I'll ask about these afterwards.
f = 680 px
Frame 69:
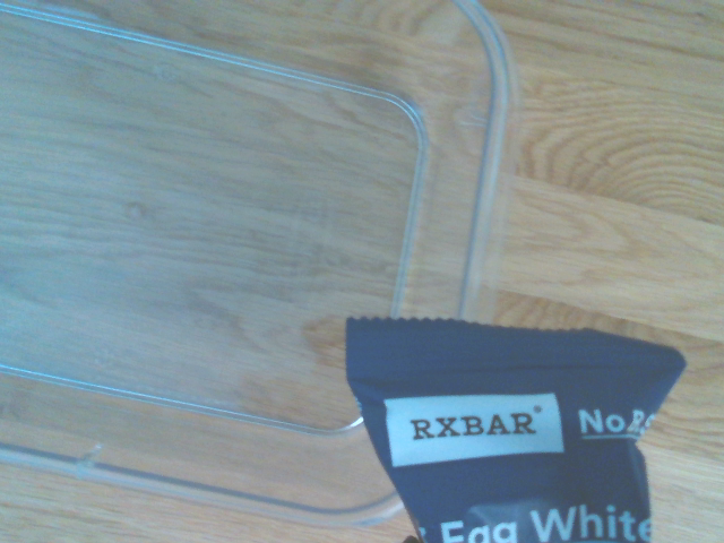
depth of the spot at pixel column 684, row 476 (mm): 294
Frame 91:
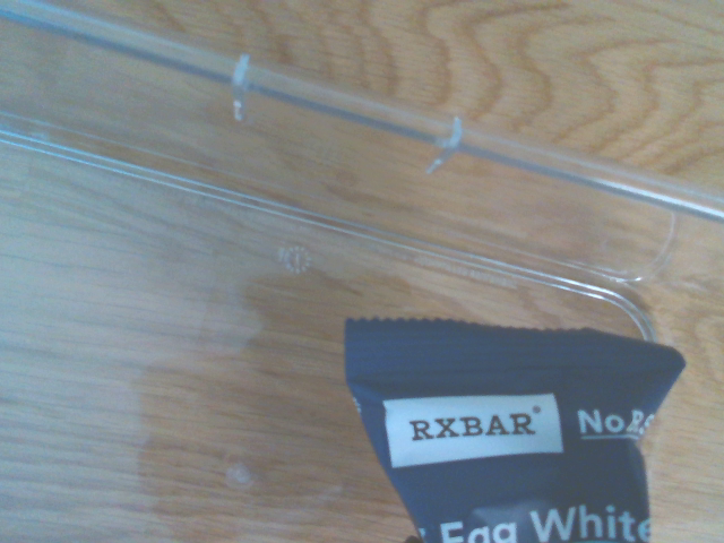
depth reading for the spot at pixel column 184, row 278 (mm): 187
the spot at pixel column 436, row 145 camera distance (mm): 197
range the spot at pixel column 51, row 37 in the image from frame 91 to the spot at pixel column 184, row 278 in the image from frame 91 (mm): 71
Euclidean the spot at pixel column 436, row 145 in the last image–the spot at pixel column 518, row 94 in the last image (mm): 29
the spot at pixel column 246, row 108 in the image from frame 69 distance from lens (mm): 293
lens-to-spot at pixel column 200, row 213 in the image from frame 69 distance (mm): 288
